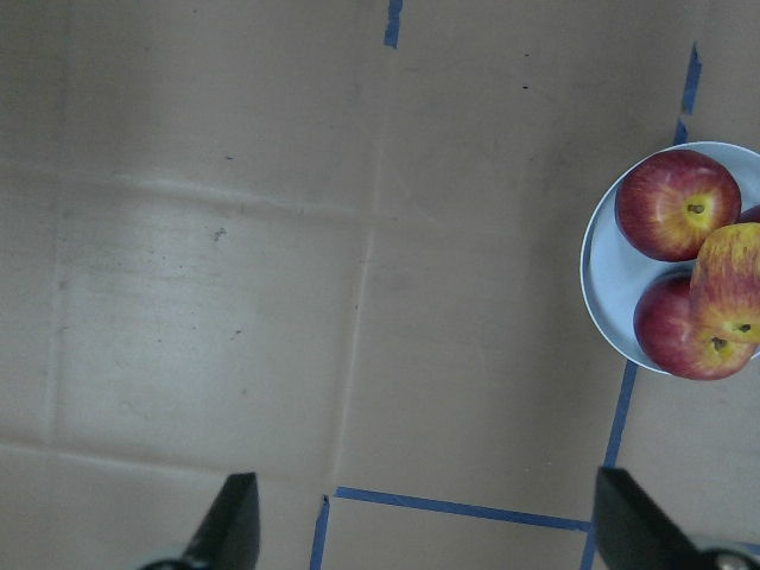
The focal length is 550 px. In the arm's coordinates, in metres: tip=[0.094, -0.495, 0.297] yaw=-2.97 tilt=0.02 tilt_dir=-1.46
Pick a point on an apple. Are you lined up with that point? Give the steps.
Apple: at (679, 195)
Going straight down, the gripper lands at: (399, 328)
Offset right in the picture ~ 0.187 m
Offset up in the picture ~ 0.096 m
Picture right, in the arm's axes = (cos(yaw), sin(yaw)) = (cos(-2.97), sin(-2.97)) = (-0.985, -0.171)
Picture up, in the arm's axes = (-sin(yaw), cos(yaw)) = (0.171, -0.985)
Move = offset right * picture right + offset up * picture up = 0.187 * (-0.985, -0.171) + 0.096 * (0.171, -0.985) = (-0.168, -0.127) m
Goal = tip + move = (0.094, -0.495) + (-0.168, -0.127) = (-0.074, -0.622) m
Distance to move = sqrt((-0.168)**2 + (-0.127)**2) = 0.211 m
Lined up (within 0.02 m)? 0.211 >= 0.02, so no
